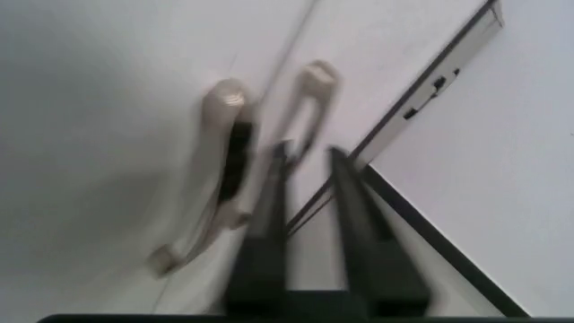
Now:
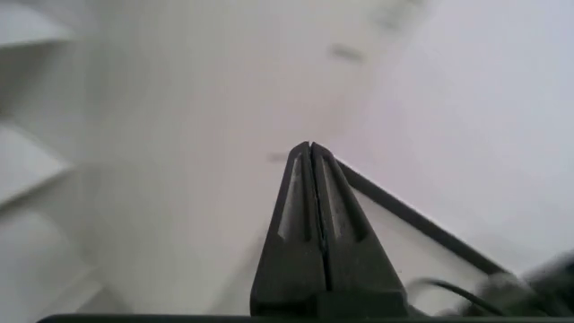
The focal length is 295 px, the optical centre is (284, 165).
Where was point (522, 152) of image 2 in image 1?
out of view
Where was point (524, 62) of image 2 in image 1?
out of view
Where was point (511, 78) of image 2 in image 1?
out of view
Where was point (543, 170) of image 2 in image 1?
out of view
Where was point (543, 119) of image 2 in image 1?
out of view
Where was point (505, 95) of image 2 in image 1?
out of view
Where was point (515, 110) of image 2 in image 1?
out of view
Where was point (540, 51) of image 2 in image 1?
out of view
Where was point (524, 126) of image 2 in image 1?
out of view
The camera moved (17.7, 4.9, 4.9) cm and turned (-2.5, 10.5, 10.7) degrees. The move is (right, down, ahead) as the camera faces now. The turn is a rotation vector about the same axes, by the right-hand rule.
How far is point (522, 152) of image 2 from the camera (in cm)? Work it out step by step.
Same point in image 1: out of view, so can't triangulate
Depth ≈ 38.7 cm
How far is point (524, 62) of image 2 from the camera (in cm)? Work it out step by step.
Same point in image 1: out of view, so can't triangulate
Depth ≈ 35.3 cm
